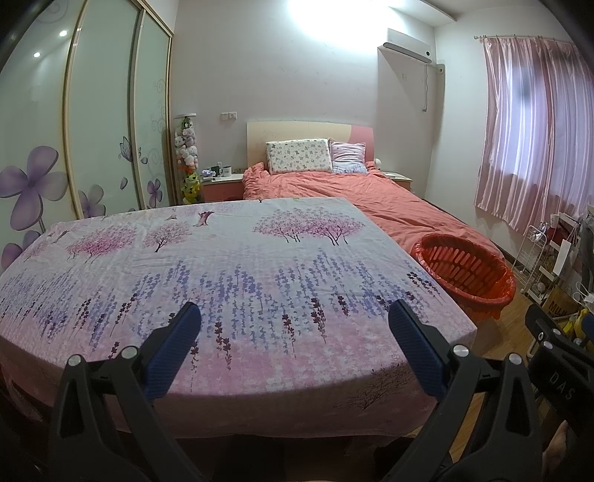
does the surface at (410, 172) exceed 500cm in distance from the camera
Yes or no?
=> no
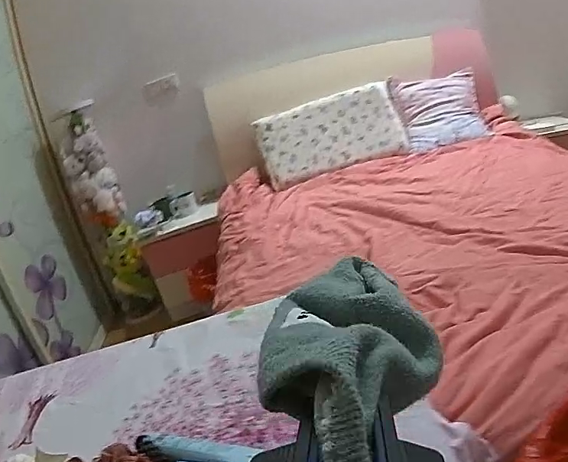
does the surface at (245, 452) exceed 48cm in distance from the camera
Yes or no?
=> no
